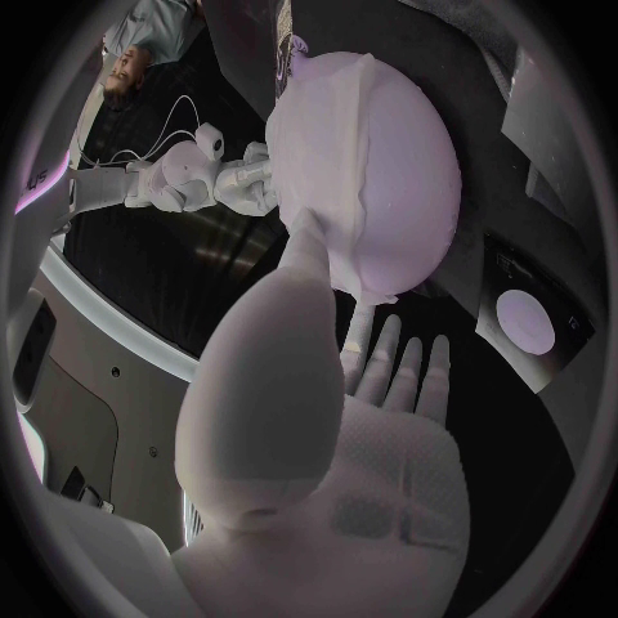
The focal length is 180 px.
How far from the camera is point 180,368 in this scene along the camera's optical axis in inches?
53.95

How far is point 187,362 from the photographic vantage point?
145.1cm

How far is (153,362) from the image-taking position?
1175mm

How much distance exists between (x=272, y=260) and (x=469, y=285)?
127.5 cm

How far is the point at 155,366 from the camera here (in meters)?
1.188

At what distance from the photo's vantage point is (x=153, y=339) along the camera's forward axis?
1.242 m

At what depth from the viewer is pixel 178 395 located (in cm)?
125.8

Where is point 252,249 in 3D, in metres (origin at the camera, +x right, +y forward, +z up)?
(-0.442, 1.255, 0.370)

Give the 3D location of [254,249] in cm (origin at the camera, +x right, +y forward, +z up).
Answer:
(-43.3, 125.8, 37.0)

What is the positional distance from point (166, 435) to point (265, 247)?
1471 millimetres

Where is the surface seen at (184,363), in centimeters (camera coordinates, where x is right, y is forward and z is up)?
(-122.2, 142.0, -40.6)

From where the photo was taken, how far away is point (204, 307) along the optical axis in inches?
53.85

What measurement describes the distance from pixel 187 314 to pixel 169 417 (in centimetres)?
73.9

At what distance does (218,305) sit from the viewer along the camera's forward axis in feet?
4.624

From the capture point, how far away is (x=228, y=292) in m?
1.377
